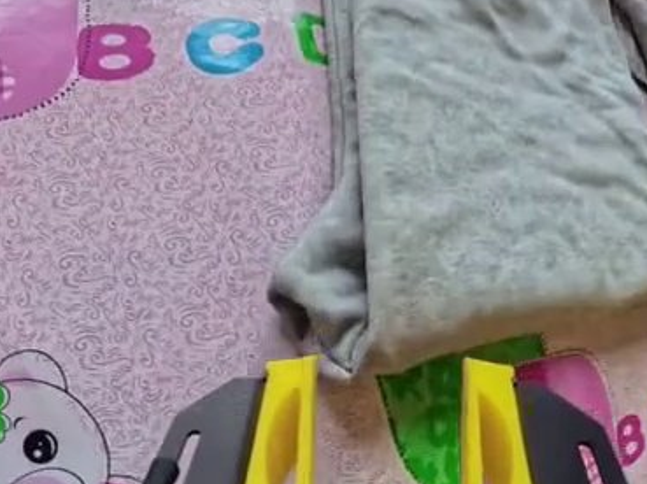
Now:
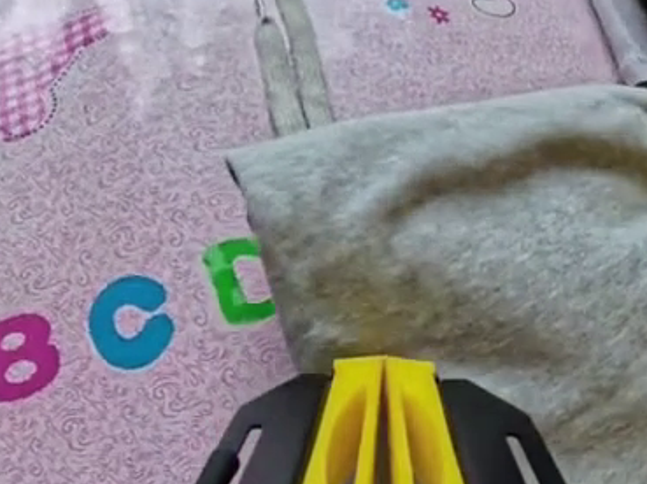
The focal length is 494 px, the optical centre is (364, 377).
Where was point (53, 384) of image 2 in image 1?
[143, 75]
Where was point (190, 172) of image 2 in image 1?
out of view
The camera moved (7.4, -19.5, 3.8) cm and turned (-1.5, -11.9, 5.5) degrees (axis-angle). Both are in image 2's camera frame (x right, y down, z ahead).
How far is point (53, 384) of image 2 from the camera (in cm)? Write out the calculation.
In image 1: (143, 75)
Lens distortion: too large to triangulate
Depth by eye ≈ 25.0 cm
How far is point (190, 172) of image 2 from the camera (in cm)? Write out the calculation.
In image 1: out of view, so can't triangulate
Depth by eye ≈ 26.6 cm
